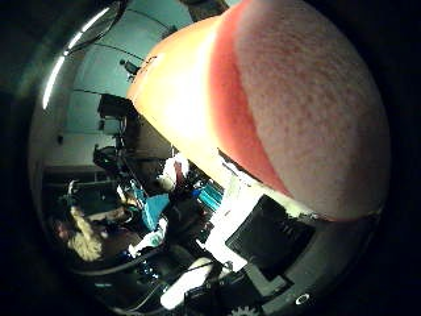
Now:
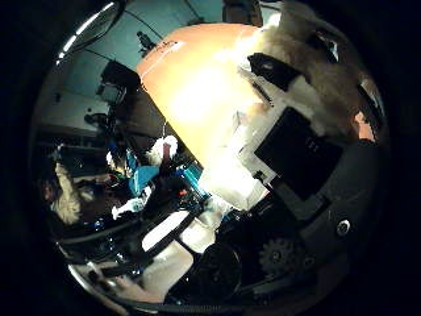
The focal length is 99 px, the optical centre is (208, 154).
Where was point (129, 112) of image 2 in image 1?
[135, 139]
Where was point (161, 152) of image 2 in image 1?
[172, 172]
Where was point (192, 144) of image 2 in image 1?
[200, 159]
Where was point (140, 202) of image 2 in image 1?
[157, 235]
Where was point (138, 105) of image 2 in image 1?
[141, 130]
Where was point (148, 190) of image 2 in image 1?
[162, 222]
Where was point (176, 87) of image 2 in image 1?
[167, 99]
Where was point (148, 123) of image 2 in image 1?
[155, 145]
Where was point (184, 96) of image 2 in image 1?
[177, 106]
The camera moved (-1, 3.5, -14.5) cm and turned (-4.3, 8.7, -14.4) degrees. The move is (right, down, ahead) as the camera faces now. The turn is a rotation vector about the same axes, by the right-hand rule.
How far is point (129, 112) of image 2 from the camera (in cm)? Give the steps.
In image 1: (135, 139)
Lens distortion: too large to triangulate
Depth ~ 262.6 cm
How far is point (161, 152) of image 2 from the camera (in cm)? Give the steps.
In image 1: (172, 172)
Lens distortion: small
With the camera's turn undone = (172, 172) rotated by (4.3, -8.7, 14.4) degrees = (152, 153)
Shift in x = 152 - 161 = -9 px, too small to triangulate
Depth ~ 123.6 cm
